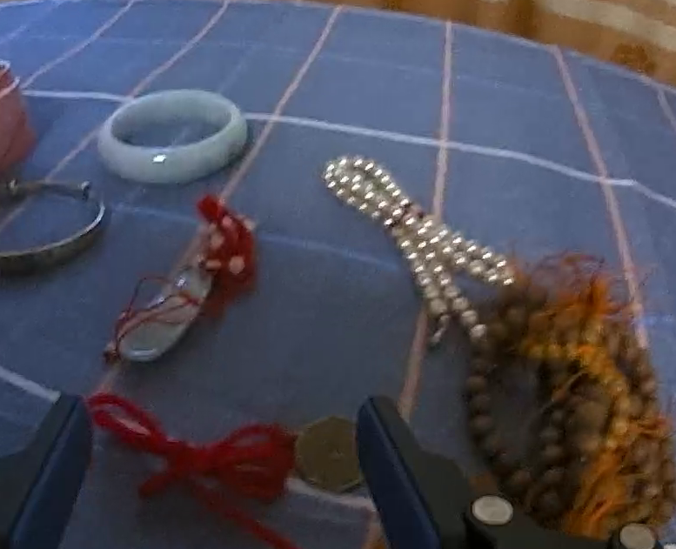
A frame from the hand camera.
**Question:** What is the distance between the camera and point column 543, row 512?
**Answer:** 0.126 metres

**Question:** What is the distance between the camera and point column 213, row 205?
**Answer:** 0.191 metres

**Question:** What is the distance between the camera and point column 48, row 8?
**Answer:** 0.411 metres

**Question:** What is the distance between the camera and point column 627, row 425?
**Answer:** 0.131 metres

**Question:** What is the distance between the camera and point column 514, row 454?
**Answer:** 0.143 metres

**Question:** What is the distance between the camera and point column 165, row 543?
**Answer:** 0.119 metres

